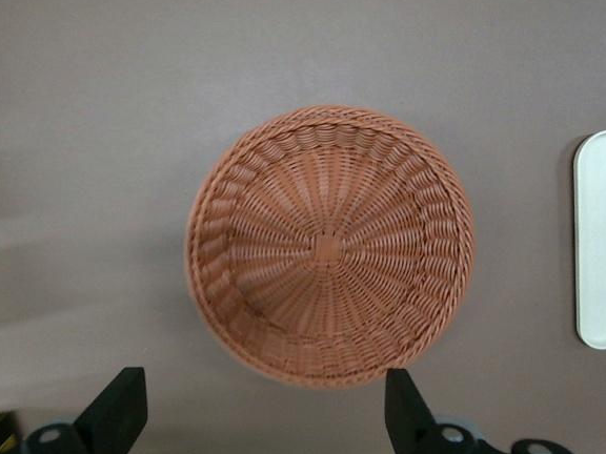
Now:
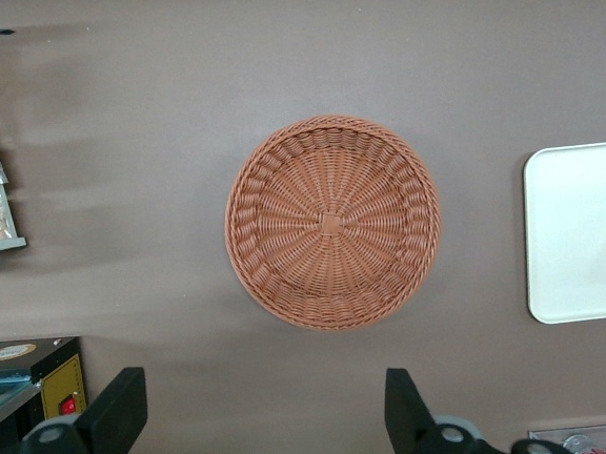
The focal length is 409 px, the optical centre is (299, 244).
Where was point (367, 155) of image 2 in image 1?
[371, 154]
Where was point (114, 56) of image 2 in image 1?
[4, 34]
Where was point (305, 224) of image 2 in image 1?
[294, 252]
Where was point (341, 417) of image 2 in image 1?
out of view
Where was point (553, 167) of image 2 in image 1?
out of view
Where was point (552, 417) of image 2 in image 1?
out of view
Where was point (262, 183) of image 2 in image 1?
[232, 202]
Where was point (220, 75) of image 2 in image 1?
[161, 54]
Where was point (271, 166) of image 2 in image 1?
[243, 179]
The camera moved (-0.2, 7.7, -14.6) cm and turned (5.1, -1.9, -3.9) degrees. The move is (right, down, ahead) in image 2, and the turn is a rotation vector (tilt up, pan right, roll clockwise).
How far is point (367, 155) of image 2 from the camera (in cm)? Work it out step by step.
Same point in image 1: (371, 154)
Lens distortion: small
With the camera's turn undone = (371, 154) rotated by (-5.1, 1.9, 3.9) degrees = (389, 197)
Disparity in y = 197 - 155 = 42 px
Pixels from centre = 197 - 244 = -47 px
Depth = (focal length × move down - pixels from centre × move ahead) / disparity = (409 × 7.7 - (-47) × (-14.6)) / 42 = (3149.3 - 686.2) / 42 = 2463.1 / 42 = 58.6 cm
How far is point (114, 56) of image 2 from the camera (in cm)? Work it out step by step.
Same point in image 1: (4, 34)
Lens distortion: small
With the camera's turn undone = (4, 34) rotated by (-5.1, 1.9, 3.9) degrees = (48, 64)
Disparity in x = 48 - 114 = -66 px
Pixels from centre = 48 - 299 = -251 px
Depth = (focal length × move right - pixels from centre × move ahead) / disparity = (409 × (-0.2) - (-251) × (-14.6)) / (-66) = (-81.8 - 3664.6) / (-66) = -3746.4 / (-66) = 56.8 cm
